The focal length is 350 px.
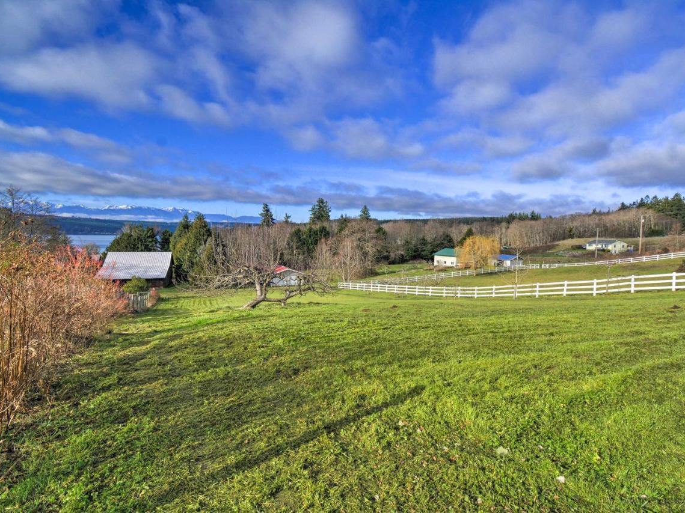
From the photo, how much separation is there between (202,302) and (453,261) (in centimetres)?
4663

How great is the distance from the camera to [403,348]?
691 cm

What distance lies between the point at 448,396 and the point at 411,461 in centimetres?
147

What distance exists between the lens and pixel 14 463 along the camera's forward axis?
3.33 meters

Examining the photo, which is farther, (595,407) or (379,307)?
(379,307)

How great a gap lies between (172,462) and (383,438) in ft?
6.60

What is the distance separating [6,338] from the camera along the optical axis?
4.07 m

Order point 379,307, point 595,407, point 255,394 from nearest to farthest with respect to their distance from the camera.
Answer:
point 595,407, point 255,394, point 379,307

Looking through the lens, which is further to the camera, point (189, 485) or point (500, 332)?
point (500, 332)

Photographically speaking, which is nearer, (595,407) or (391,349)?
(595,407)

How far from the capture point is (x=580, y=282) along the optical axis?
1864cm

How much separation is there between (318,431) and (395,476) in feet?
3.48

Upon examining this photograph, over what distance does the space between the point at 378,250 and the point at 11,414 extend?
59.7 m

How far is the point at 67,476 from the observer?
124 inches

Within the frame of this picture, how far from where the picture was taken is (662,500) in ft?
8.48

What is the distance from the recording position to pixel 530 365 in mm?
5326

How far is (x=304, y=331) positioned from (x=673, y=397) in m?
6.66

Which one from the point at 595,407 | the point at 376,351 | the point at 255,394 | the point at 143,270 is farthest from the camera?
the point at 143,270

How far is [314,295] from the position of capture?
29107 mm

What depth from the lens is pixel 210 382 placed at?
212 inches

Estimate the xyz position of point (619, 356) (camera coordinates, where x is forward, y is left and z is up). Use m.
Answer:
(5.48, -4.37, -1.58)

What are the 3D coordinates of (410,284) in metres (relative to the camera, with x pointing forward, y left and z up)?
(37.74, -7.30, -3.02)

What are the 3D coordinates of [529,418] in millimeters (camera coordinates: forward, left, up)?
(3802, -2035, -1763)
